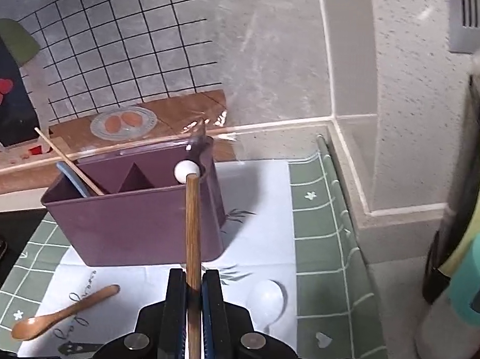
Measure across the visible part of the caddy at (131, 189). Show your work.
Real size ≈ 13.7 cm
Edges: (122, 149), (148, 264)
Apparent size = √((148 − 122)² + (264 − 149)²) = 118 px
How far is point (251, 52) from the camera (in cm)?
37.5
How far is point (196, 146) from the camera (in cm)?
32.0
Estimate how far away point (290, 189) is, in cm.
40.0
